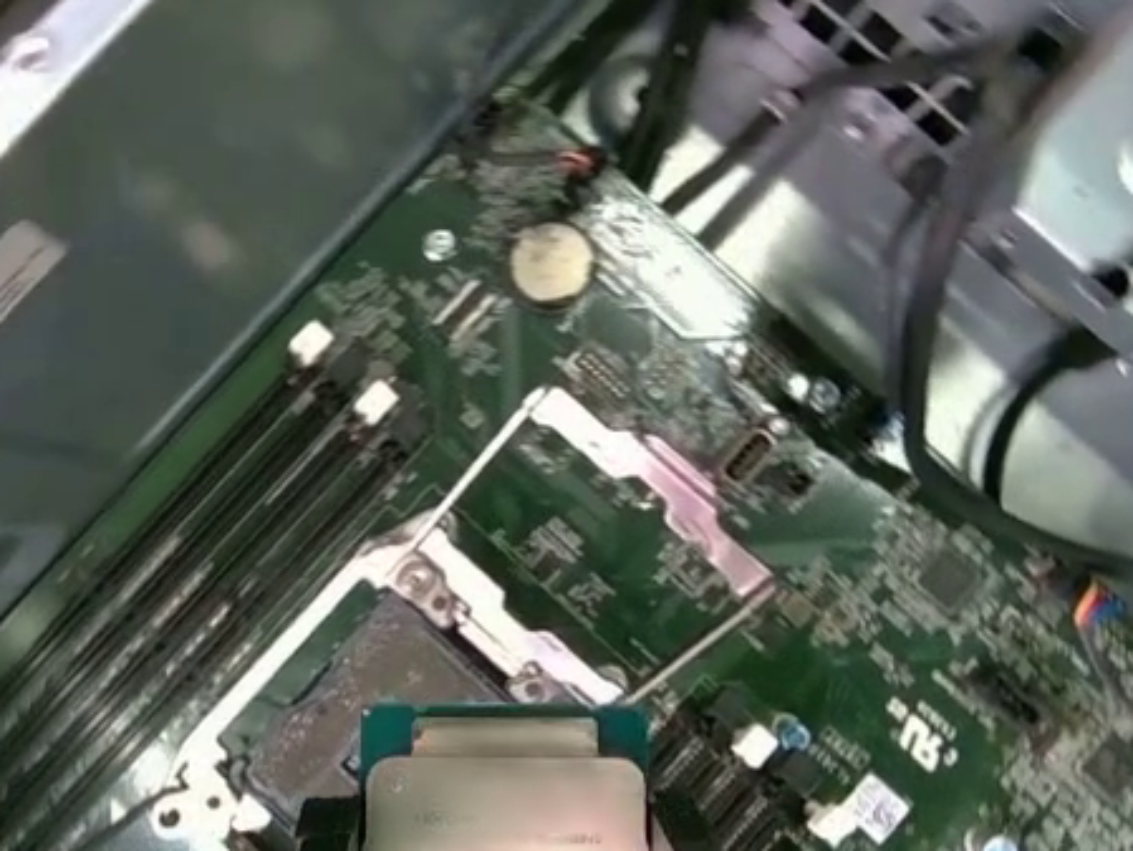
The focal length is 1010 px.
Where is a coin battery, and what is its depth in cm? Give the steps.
Location: (548, 266)
Endpoints: (508, 266), (594, 266)
Size in pixels = 594 - 508 = 86 px
Actual size ≈ 2.1 cm
Distance from the camera = focal length * actual size / size in pixels = 1010 * 2.1 / 86 = 24.7 cm
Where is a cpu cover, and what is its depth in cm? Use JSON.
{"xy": [677, 496], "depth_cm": 24.3}
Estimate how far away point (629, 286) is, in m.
0.248
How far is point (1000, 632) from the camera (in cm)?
24.0
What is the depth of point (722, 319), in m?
0.247
